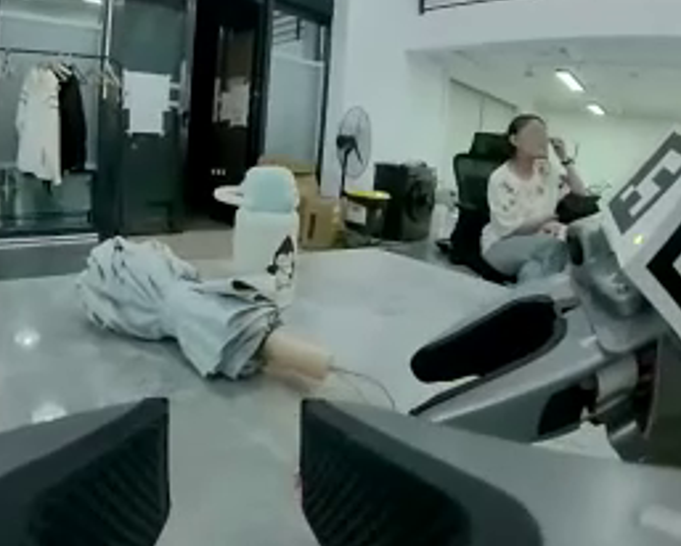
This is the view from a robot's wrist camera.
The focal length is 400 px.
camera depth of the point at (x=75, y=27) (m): 2.279
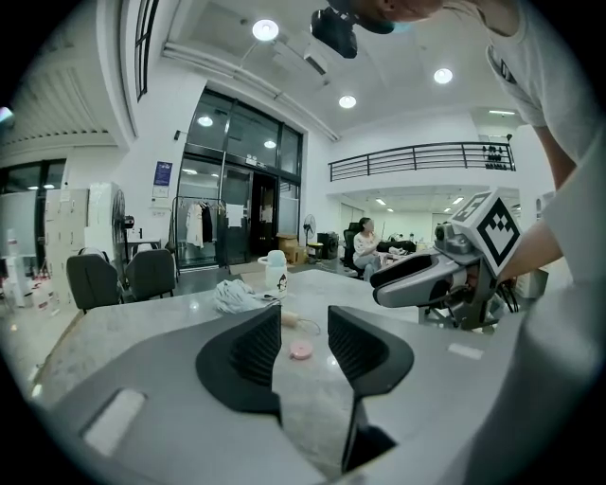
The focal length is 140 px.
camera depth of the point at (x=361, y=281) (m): 0.707
